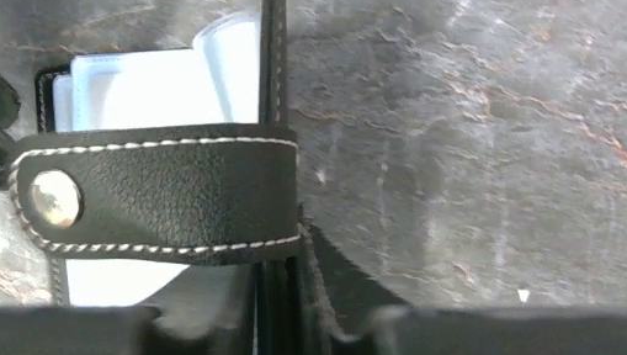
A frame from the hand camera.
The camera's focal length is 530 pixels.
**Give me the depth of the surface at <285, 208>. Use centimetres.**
8.7 cm

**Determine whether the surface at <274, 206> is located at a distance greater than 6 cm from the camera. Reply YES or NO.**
YES

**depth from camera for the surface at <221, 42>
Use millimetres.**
176 mm

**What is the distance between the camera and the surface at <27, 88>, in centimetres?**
18.5 cm

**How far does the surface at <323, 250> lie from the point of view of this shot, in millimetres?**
107 mm

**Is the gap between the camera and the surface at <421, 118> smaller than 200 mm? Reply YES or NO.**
YES

